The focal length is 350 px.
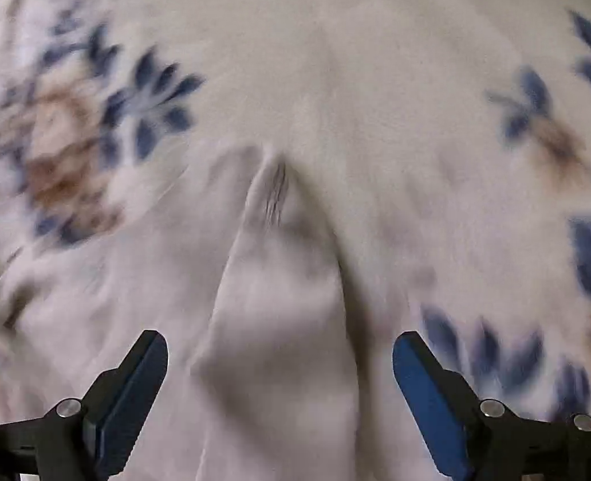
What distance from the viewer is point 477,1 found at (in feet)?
0.382

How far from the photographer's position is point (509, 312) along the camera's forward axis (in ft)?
0.435

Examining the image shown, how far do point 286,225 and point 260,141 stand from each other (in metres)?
0.038

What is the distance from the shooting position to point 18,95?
0.208 m

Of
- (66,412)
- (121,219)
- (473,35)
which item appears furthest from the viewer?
(121,219)

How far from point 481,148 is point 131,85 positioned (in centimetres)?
17.7

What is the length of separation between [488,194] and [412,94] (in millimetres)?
52

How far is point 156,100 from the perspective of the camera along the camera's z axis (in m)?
0.162

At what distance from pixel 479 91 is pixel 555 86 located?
40 mm

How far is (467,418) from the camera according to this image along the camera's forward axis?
66 millimetres

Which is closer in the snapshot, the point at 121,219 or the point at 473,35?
the point at 473,35

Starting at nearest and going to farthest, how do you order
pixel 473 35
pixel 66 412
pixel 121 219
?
pixel 66 412, pixel 473 35, pixel 121 219

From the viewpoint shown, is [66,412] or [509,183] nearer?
[66,412]

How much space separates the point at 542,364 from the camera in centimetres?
12.9

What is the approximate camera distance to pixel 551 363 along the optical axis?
0.418ft

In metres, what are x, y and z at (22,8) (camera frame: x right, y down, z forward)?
(-0.255, -0.222, 0.202)

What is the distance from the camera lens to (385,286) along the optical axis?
0.480 ft

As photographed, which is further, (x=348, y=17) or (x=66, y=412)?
(x=348, y=17)

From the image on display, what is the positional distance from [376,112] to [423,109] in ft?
0.065

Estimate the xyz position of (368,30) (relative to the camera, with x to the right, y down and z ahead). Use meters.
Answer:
(0.033, -0.091, 0.132)

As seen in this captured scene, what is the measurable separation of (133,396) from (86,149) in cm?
16.5

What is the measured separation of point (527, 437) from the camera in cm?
5.8

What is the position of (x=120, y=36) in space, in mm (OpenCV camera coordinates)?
(-102, -121, 165)
